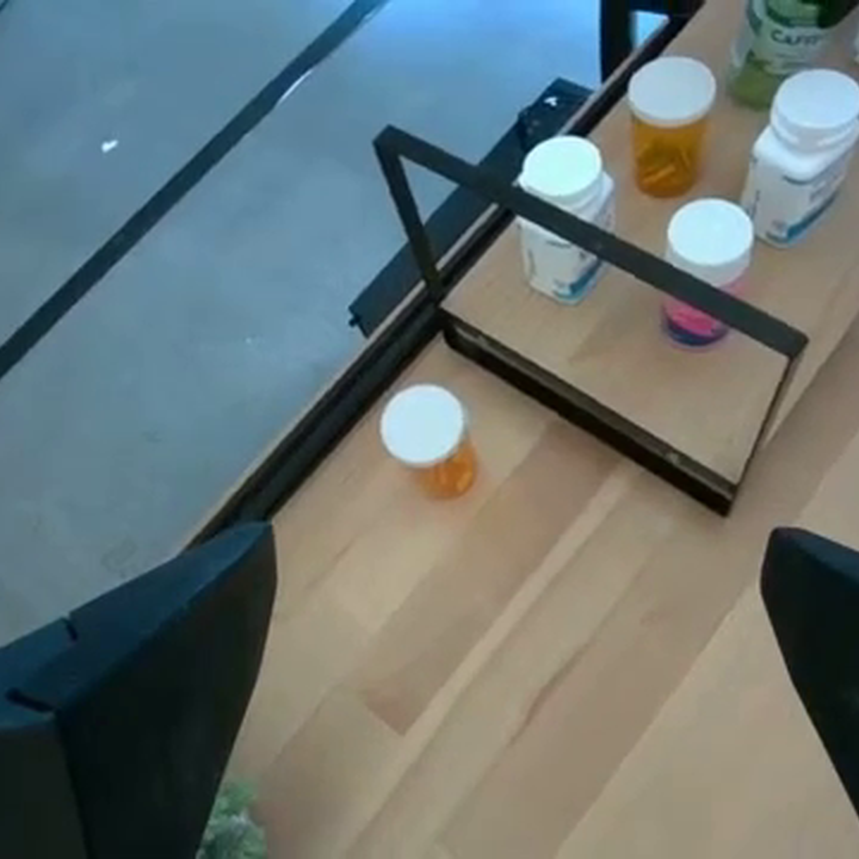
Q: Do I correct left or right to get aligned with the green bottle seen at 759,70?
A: right
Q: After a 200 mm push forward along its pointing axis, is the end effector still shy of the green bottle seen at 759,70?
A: yep
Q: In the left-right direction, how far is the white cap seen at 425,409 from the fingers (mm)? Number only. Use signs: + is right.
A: -24
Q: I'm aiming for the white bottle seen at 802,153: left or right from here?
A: right
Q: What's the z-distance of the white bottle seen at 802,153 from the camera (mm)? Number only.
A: 378
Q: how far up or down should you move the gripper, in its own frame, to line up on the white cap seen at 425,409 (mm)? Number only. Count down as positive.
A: 71
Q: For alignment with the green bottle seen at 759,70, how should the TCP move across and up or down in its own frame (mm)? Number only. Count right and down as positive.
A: (171, -104)
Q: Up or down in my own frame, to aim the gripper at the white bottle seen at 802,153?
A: up
